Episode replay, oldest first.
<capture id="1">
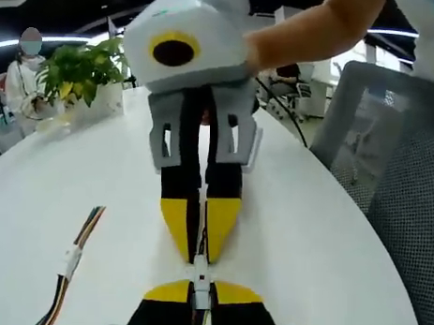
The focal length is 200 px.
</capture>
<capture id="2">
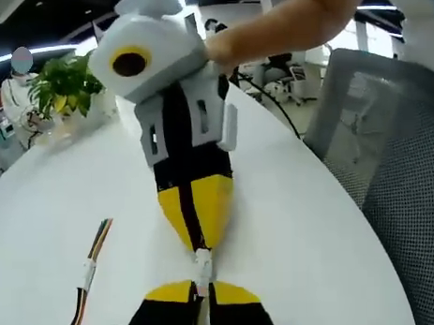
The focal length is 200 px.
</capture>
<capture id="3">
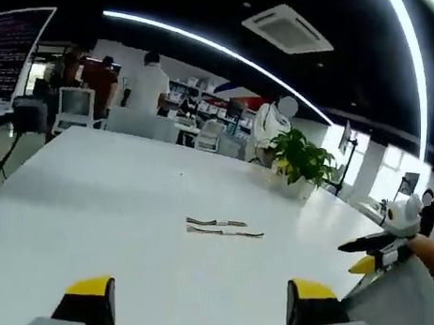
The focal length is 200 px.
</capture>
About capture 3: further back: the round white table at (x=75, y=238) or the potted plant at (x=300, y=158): the potted plant
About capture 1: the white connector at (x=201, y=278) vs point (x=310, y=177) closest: the white connector at (x=201, y=278)
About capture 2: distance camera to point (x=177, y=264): 148 mm
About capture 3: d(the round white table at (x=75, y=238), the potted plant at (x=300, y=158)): 891 mm
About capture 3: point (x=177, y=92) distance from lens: 5893 mm
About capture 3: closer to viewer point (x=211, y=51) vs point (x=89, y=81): point (x=89, y=81)
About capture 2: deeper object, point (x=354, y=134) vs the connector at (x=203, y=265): point (x=354, y=134)
